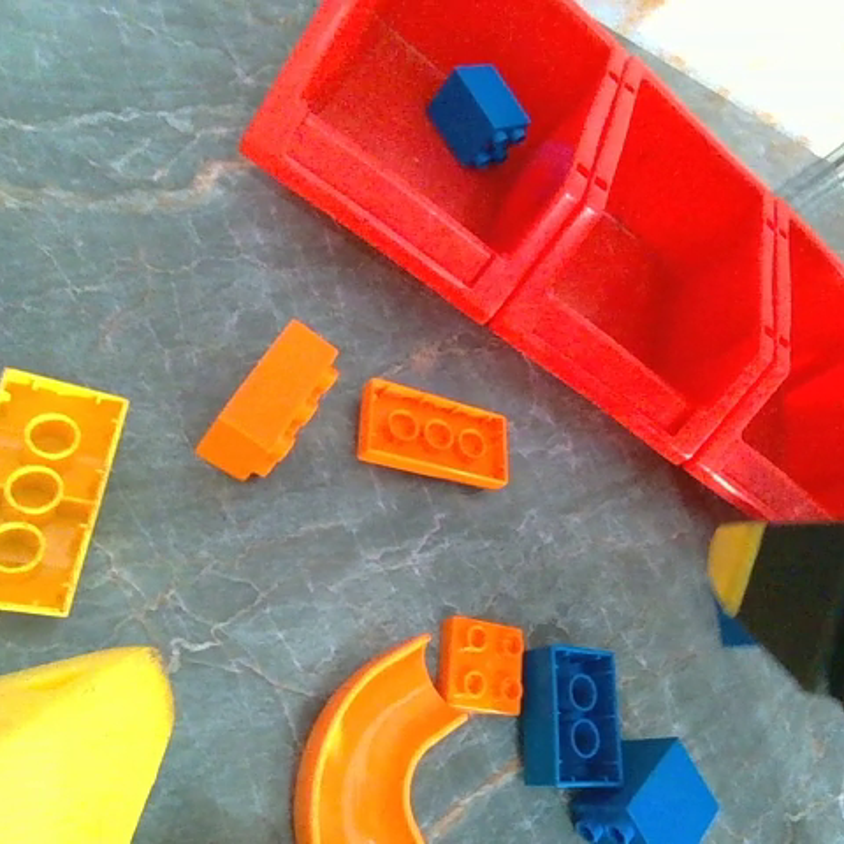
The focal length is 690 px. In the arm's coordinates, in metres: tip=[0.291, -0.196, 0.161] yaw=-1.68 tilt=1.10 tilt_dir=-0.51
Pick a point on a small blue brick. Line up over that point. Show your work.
Small blue brick: pixel (665, 804)
Where the gripper would land: (197, 747)
Error right in the picture: about 0.159 m
Error up in the picture: about -0.015 m
Picture right, in the arm's axes = (cos(yaw), sin(yaw)) = (cos(-1.68), sin(-1.68)) = (-0.109, -0.994)
Picture up, in the arm's axes = (-sin(yaw), cos(yaw)) = (0.994, -0.109)
Move = error right * picture right + error up * picture up = 0.159 * (-0.109, -0.994) + (-0.015) * (0.994, -0.109) = (-0.032, -0.156) m
Target = tip + move = (0.291, -0.196) + (-0.032, -0.156) = (0.259, -0.352) m
Distance to move = sqrt((-0.032)^2 + (-0.156)^2) = 0.159 m
Already lined up (within 0.02 m)? 0.159 >= 0.02, so no
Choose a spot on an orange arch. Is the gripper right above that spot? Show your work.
Orange arch: pixel (375, 728)
Where the gripper would land: (197, 747)
Error right in the picture: about 0.050 m
Error up in the picture: about 0.006 m
Picture right, in the arm's axes = (cos(yaw), sin(yaw)) = (cos(-1.68), sin(-1.68)) = (-0.109, -0.994)
Picture up, in the arm's axes = (-sin(yaw), cos(yaw)) = (0.994, -0.109)
Move = error right * picture right + error up * picture up = 0.050 * (-0.109, -0.994) + 0.006 * (0.994, -0.109) = (0.001, -0.050) m
Target = tip + move = (0.291, -0.196) + (0.001, -0.050) = (0.292, -0.246) m
Distance to move = sqrt(0.001^2 + (-0.050)^2) = 0.050 m
Lined up (within 0.02 m)? 0.050 >= 0.02, so no
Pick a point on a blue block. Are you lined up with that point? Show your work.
Blue block: pixel (480, 122)
Where the gripper would land: (197, 747)
Error right in the picture: about 0.071 m
Error up in the picture: about 0.290 m
Picture right, in the arm's axes = (cos(yaw), sin(yaw)) = (cos(-1.68), sin(-1.68)) = (-0.109, -0.994)
Picture up, in the arm's axes = (-sin(yaw), cos(yaw)) = (0.994, -0.109)
Move = error right * picture right + error up * picture up = 0.071 * (-0.109, -0.994) + 0.290 * (0.994, -0.109) = (0.281, -0.102) m
Target = tip + move = (0.291, -0.196) + (0.281, -0.102) = (0.572, -0.298) m
Distance to move = sqrt(0.281^2 + (-0.102)^2) = 0.299 m
Lined up (within 0.02 m)? 0.299 >= 0.02, so no
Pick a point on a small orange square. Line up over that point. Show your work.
Small orange square: pixel (480, 651)
Where the gripper would land: (197, 747)
Error right in the picture: about 0.089 m
Error up in the picture: about 0.035 m
Picture right, in the arm's axes = (cos(yaw), sin(yaw)) = (cos(-1.68), sin(-1.68)) = (-0.109, -0.994)
Picture up, in the arm's axes = (-sin(yaw), cos(yaw)) = (0.994, -0.109)
Move = error right * picture right + error up * picture up = 0.089 * (-0.109, -0.994) + 0.035 * (0.994, -0.109) = (0.025, -0.092) m
Target = tip + move = (0.291, -0.196) + (0.025, -0.092) = (0.316, -0.288) m
Distance to move = sqrt(0.025^2 + (-0.092)^2) = 0.095 m
Already lined up (within 0.02 m)? 0.095 >= 0.02, so no
